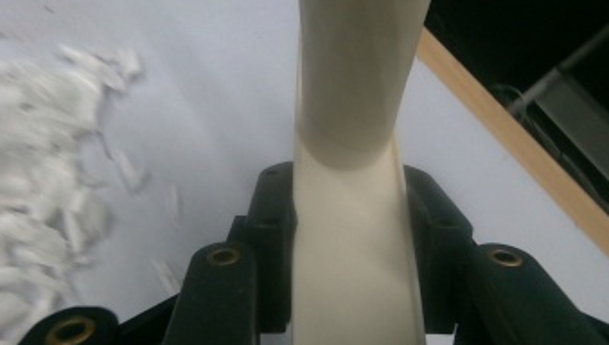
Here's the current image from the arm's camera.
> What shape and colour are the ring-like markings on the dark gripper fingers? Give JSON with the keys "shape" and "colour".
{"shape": "round", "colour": "gold"}
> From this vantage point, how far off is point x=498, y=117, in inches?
The distance from the camera to point x=498, y=117 comes out to 15.7 inches.
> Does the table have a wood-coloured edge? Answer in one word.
Yes
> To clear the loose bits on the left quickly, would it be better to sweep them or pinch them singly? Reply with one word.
Sweep
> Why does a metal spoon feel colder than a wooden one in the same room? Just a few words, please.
Metal conducts heat away faster
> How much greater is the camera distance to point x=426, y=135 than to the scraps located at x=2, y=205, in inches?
The range offset of point x=426, y=135 beyond the scraps located at x=2, y=205 is 5.7 inches.
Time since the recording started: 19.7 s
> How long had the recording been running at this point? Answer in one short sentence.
The recording had been running for 19.7 s.
